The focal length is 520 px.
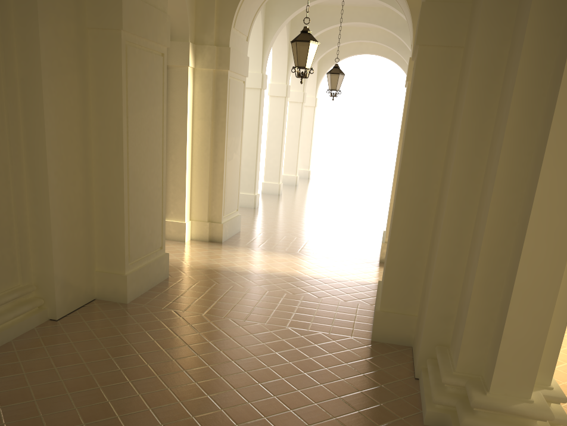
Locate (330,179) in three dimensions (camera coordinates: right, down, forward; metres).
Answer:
(2.49, -1.70, 28.47)

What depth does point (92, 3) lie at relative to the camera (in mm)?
6875

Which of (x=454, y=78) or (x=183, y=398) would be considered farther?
(x=454, y=78)

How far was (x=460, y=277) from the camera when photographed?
216 inches

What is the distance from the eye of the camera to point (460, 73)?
20.0ft

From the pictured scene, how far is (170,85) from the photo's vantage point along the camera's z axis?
1113 cm

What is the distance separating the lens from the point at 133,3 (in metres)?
7.08

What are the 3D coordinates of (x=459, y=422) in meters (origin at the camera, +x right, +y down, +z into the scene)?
(1.57, 1.84, 4.43)

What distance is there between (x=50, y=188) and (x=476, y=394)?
5232mm

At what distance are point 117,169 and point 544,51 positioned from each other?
16.9ft

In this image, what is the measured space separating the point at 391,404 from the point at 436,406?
0.48m

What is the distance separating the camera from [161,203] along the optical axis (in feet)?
27.7

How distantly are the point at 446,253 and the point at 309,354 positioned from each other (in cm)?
201

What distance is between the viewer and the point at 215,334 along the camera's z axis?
258 inches

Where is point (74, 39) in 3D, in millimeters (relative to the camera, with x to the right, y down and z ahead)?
(-2527, -2062, 6680)

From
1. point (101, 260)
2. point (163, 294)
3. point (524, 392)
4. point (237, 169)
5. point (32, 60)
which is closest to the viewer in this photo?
point (524, 392)

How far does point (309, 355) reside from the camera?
614 cm

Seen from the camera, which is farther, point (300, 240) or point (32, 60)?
point (300, 240)

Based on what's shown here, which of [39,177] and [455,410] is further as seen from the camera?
[39,177]

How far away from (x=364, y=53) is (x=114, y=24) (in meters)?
21.6

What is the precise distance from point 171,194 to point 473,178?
7.49 metres

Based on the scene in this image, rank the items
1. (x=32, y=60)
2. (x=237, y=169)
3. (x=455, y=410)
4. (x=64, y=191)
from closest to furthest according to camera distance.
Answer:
(x=455, y=410) → (x=32, y=60) → (x=64, y=191) → (x=237, y=169)

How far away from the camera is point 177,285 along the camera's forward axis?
8431 millimetres
